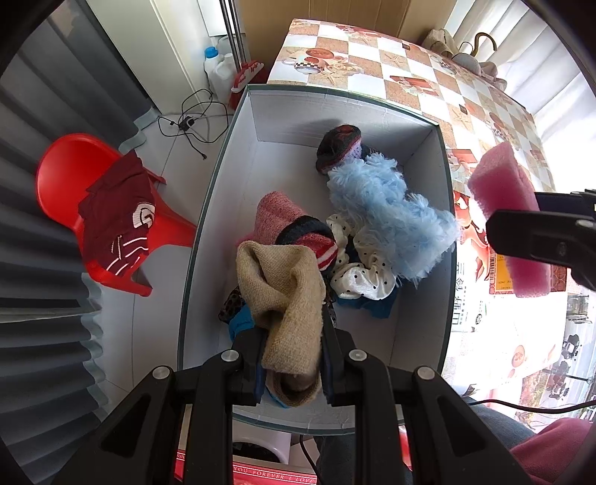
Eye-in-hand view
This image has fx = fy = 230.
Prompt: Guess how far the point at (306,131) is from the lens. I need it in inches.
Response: Roughly 9.5 in.

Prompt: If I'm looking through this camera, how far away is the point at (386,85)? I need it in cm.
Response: The point at (386,85) sits about 29.3 cm away.

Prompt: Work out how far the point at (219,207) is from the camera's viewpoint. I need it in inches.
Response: Roughly 7.1 in.

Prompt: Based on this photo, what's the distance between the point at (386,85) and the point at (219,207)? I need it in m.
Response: Best guess: 0.356 m.

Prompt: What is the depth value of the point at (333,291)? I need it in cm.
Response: Close to 19.5 cm.

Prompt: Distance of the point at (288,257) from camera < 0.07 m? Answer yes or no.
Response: No.

